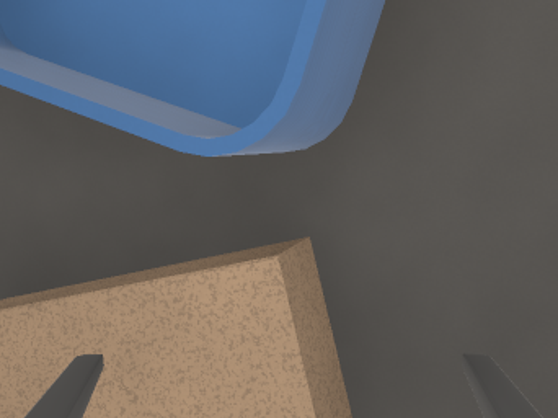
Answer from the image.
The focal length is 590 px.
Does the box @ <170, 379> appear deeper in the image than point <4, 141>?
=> No
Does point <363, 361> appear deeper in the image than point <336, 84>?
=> Yes
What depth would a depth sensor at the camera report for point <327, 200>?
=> Somewhere near 7.2 in.
